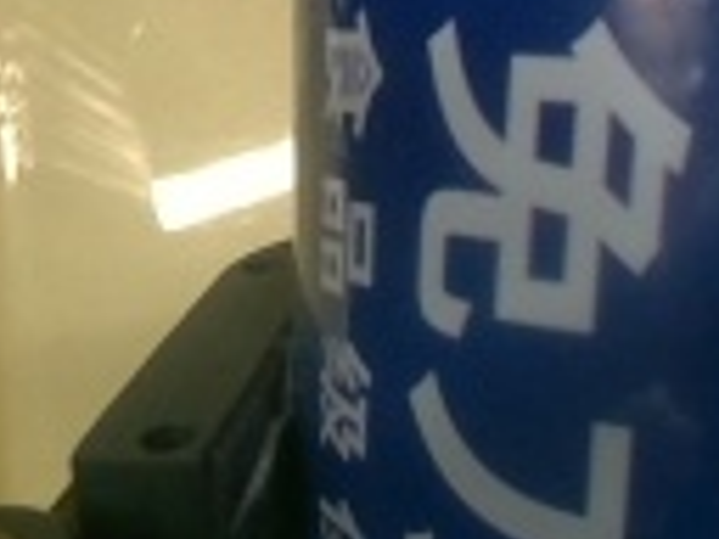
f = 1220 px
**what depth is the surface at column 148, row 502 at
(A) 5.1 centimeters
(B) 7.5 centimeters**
(B) 7.5 centimeters

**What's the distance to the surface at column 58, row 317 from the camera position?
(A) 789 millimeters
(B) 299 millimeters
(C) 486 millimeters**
(B) 299 millimeters

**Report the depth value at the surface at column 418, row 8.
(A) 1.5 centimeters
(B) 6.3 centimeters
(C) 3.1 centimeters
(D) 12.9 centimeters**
(B) 6.3 centimeters

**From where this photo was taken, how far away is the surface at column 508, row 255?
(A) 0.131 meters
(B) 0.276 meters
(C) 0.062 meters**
(C) 0.062 meters

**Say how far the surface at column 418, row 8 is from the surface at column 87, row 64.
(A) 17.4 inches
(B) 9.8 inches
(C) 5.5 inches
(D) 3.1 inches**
(B) 9.8 inches

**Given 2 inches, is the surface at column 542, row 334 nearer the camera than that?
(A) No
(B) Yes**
(A) No

